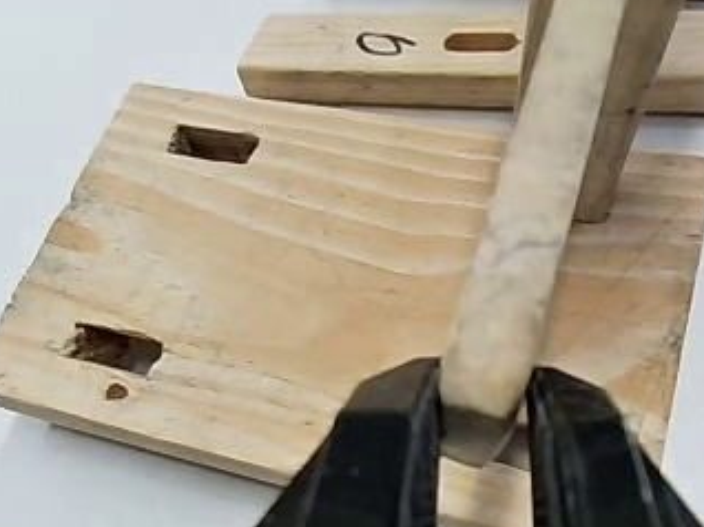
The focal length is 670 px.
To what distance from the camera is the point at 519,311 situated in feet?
0.29

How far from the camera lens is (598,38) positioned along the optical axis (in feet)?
0.34

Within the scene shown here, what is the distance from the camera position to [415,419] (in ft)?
0.25

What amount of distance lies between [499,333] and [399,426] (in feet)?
0.07

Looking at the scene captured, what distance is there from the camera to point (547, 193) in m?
0.09

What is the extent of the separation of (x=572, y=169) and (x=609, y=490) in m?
0.05

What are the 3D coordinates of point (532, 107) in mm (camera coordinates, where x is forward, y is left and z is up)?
(101, -27, 24)

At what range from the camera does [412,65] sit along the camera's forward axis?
0.932ft

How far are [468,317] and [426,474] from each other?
0.02 m

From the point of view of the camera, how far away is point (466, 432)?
3.49 inches

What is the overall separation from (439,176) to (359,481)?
0.554 feet

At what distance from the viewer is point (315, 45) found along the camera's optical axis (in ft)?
1.02

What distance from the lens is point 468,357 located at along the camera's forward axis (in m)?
0.09

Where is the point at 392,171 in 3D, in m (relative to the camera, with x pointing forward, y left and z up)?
(0.231, -0.014, 0.031)

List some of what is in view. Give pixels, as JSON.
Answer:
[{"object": "seat board", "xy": [251, 291]}]
